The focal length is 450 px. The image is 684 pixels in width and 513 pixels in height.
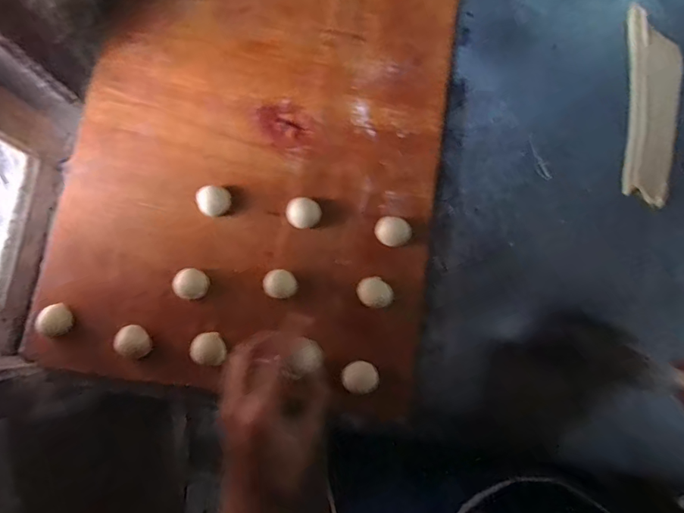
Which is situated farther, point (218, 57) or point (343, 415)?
point (218, 57)

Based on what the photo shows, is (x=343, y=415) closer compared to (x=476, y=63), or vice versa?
(x=343, y=415)

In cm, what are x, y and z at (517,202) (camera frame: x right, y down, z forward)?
(20.0, -6.3, 51.1)

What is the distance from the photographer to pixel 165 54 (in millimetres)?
529

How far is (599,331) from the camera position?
50.4cm

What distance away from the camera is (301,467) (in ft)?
1.188

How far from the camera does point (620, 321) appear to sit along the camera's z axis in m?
0.501

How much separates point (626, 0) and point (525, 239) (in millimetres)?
334

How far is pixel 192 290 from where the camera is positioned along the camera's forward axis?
0.473 m

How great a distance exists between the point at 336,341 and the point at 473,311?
6.27 inches

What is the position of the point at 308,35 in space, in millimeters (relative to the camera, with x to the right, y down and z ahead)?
(-42, -274, 541)

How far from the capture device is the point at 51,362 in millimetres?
469

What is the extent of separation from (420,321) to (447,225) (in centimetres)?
11.2

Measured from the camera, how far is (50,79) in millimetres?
508

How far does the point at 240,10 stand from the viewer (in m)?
0.540

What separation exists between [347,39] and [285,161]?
0.176 metres

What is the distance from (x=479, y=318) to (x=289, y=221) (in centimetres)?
24.1

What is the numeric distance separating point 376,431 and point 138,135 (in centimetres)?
42.7

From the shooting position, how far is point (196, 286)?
0.476 m

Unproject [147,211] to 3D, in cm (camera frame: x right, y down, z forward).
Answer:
(-22.2, -5.2, 50.5)
